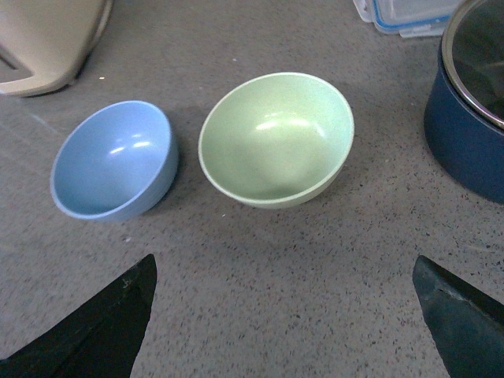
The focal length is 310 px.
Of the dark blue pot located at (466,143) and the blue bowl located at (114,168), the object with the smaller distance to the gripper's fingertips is the dark blue pot.
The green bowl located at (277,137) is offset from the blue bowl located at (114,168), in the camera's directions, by 18cm to the right, 3cm up and 3cm back.
